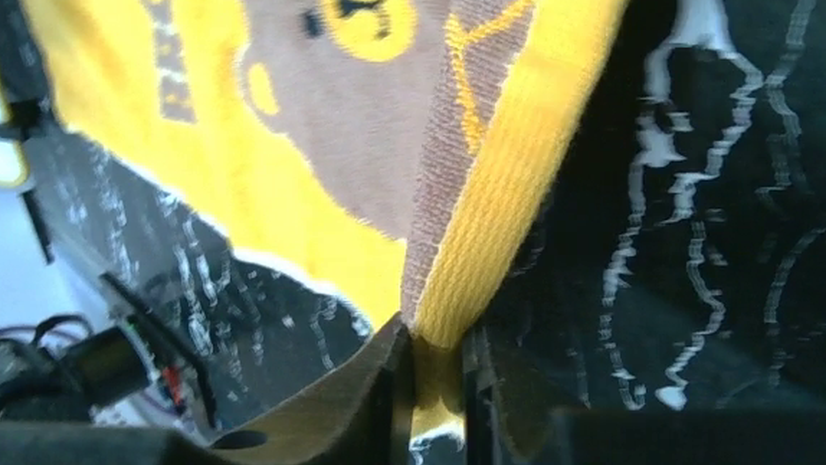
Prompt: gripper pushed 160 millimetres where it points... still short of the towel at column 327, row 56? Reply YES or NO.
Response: NO

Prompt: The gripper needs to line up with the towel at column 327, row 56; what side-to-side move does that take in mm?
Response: Left by 40 millimetres

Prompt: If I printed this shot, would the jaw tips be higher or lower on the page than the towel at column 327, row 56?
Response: Lower

